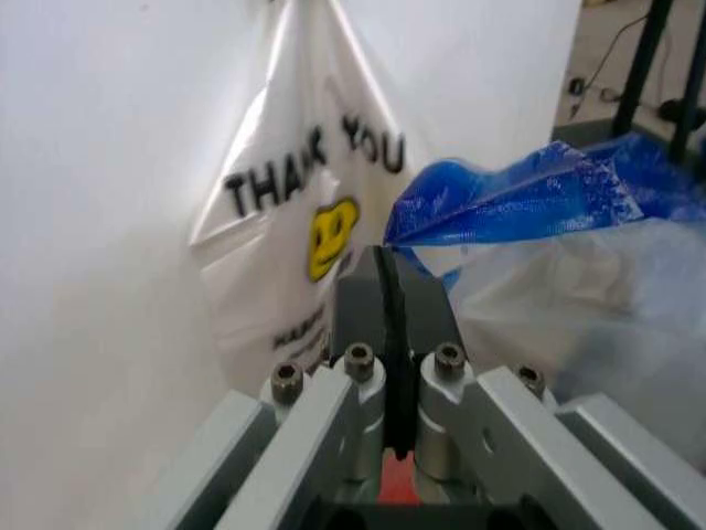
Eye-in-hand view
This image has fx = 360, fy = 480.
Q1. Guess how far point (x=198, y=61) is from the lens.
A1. 30.0 cm.

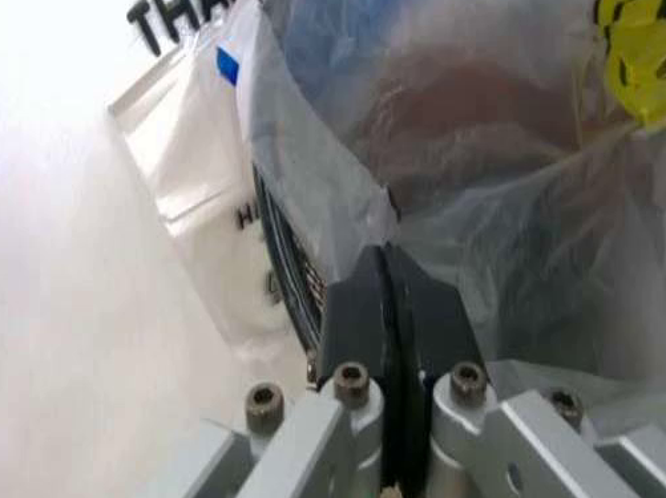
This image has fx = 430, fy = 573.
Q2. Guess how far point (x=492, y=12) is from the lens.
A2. 19.9 cm.

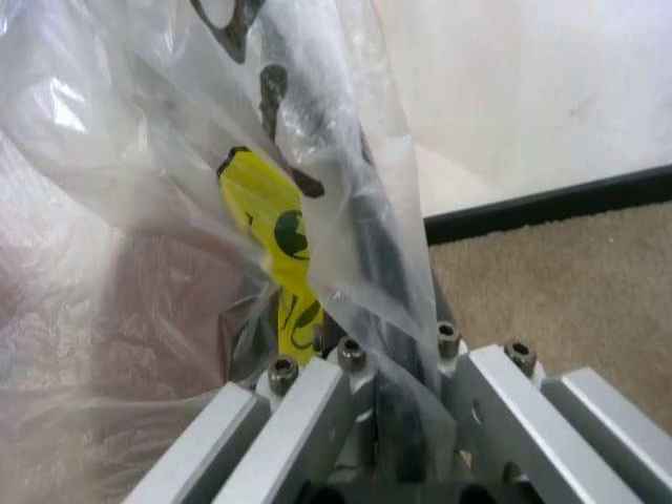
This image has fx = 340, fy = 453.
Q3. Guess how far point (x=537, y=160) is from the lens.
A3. 50.0 cm.

